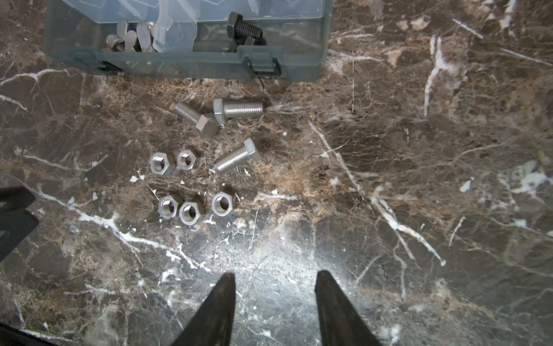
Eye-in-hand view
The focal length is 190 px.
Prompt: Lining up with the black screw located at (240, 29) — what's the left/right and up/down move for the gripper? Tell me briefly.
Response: You'd go 3.7 centimeters to the left and 12.0 centimeters up.

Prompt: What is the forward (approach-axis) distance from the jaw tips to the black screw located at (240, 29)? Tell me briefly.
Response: 17.4 centimeters more.

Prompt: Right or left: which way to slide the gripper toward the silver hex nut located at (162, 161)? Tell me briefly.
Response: Left for the silver hex nut located at (162, 161).

